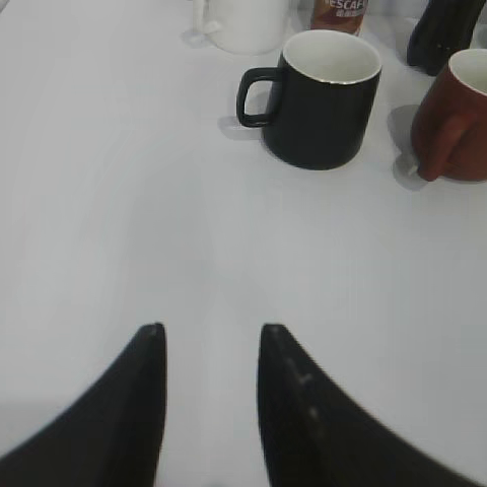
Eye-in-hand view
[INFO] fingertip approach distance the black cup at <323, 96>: 28.1 centimetres
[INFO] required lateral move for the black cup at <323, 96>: right
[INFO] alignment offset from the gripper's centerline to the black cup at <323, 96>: 8.7 centimetres right; 2.9 centimetres up
